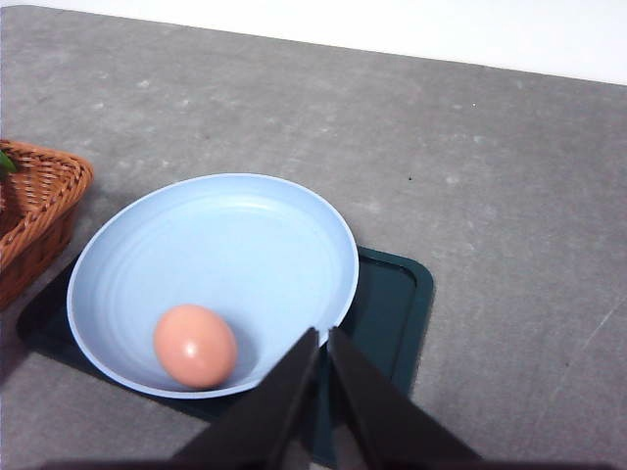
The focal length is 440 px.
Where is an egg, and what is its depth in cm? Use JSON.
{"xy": [194, 342], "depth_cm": 25.4}
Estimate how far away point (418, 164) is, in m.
0.454
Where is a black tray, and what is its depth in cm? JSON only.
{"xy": [384, 322], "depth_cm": 31.1}
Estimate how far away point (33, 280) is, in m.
0.338
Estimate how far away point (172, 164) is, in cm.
45.4
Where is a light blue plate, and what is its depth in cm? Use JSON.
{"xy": [249, 247], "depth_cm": 35.7}
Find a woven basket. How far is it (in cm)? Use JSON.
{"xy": [49, 198], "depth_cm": 31.9}
